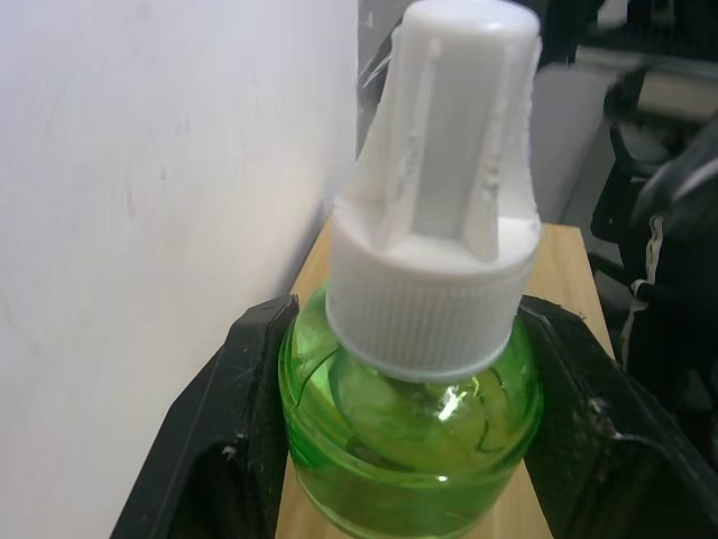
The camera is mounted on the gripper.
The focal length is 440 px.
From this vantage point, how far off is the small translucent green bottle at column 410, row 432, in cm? Approximately 6.2cm
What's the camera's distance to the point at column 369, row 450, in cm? Approximately 6.2cm
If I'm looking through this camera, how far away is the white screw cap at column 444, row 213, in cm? Approximately 5.7cm
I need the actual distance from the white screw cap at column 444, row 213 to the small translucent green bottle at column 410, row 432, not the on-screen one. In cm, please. Approximately 3.1cm
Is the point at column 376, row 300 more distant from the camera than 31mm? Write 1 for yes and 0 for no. 1
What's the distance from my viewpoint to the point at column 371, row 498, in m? Approximately 0.065m
